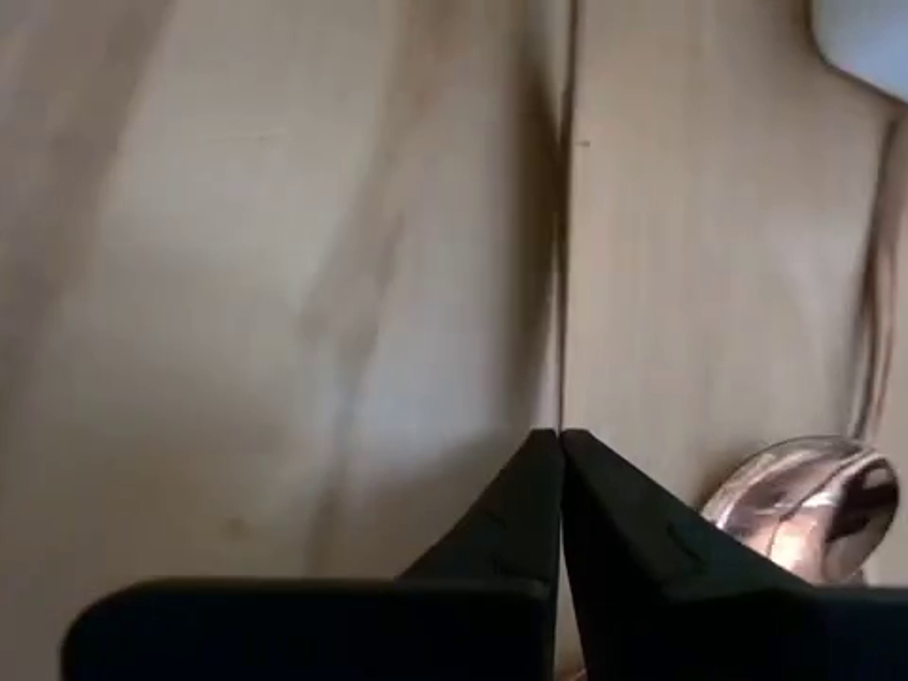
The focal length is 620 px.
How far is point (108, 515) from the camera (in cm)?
8.6
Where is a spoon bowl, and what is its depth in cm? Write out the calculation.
Pixel: (803, 509)
Opposite edges: (748, 459), (881, 541)
Size in pixels = √((881 - 748)² + (541 - 459)²) = 156 px
Real size ≈ 3.3 cm
Distance from the camera = focal length × real size / size in pixels = 620 × 3.3 / 156 = 13.1 cm
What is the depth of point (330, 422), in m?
0.101
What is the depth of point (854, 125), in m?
0.182
